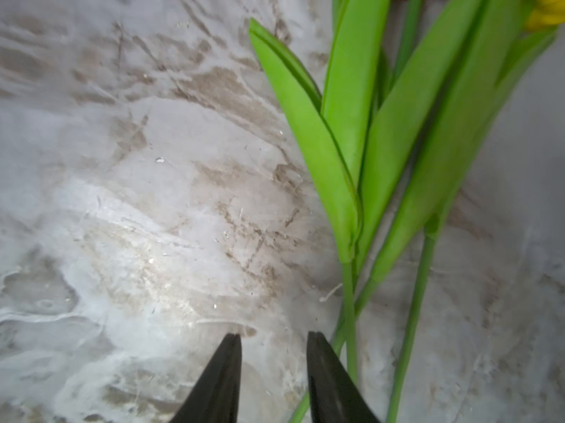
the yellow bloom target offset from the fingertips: 0.114m right, 0.112m up, 0.060m forward
